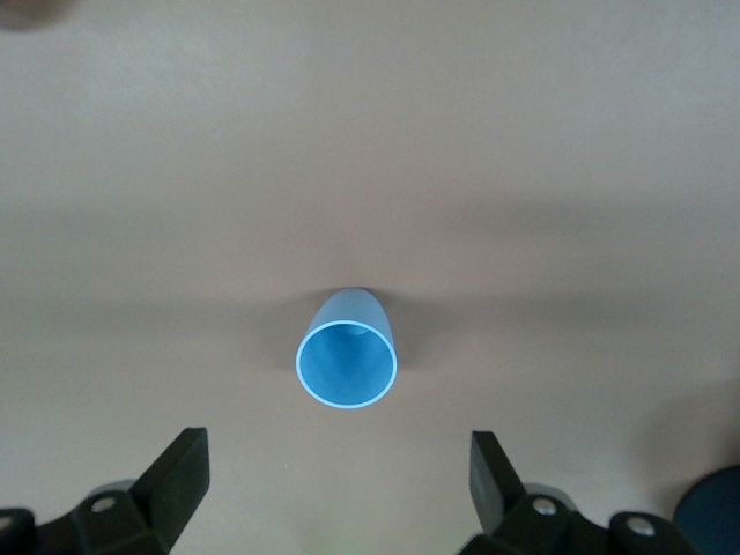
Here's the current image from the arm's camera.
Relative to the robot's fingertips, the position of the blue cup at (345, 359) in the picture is higher.
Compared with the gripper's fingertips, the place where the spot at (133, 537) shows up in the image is lower.
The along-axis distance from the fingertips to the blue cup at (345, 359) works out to 24.5 centimeters.
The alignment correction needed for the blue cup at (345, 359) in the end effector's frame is 1.2 centimeters left and 4.2 centimeters down.
